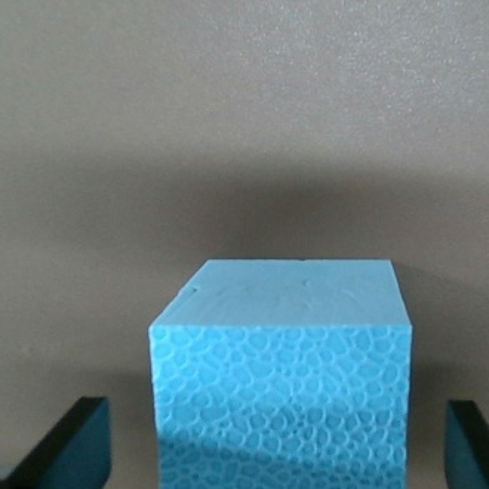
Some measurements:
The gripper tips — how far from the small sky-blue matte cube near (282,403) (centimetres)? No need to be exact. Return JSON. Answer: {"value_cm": 4}
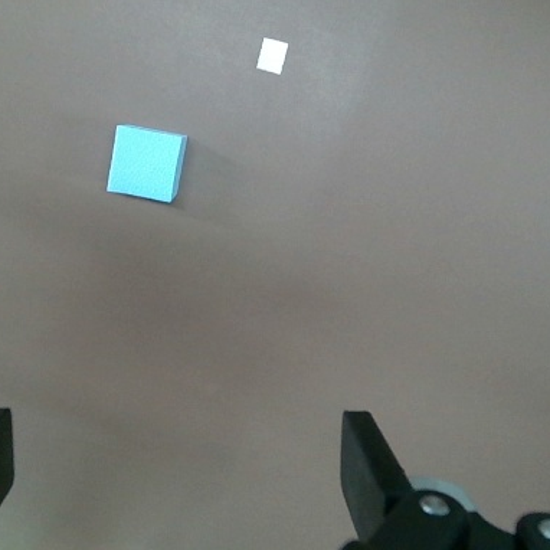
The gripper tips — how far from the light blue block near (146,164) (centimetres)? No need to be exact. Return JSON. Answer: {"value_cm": 35}
